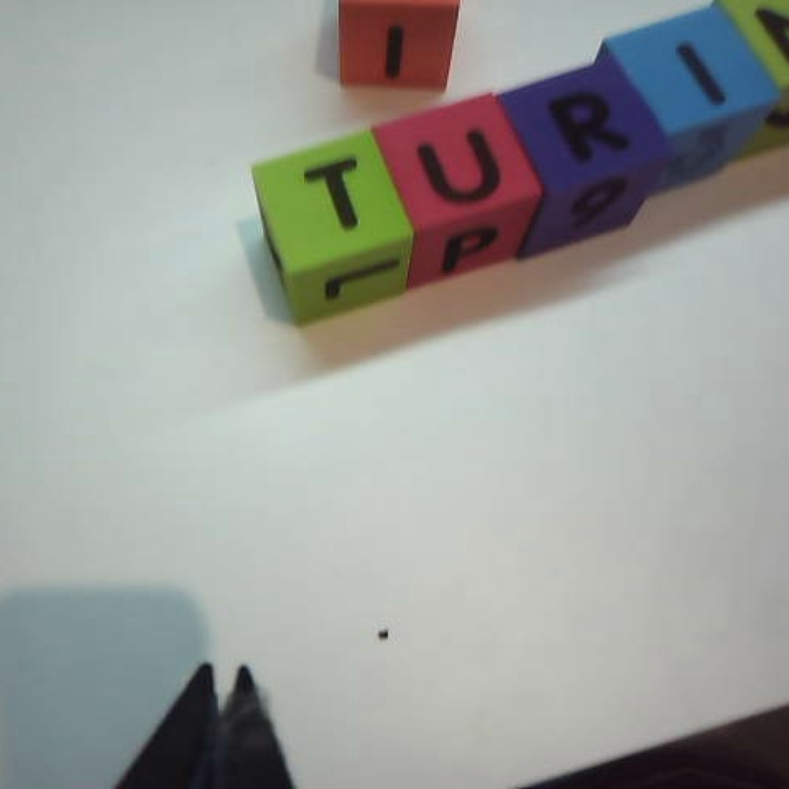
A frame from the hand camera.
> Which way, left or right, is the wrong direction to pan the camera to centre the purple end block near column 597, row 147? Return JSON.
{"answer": "left"}
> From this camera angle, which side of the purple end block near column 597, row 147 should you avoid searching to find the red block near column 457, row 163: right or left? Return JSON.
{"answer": "right"}
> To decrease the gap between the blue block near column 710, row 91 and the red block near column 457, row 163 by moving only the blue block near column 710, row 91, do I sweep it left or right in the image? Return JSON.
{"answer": "left"}
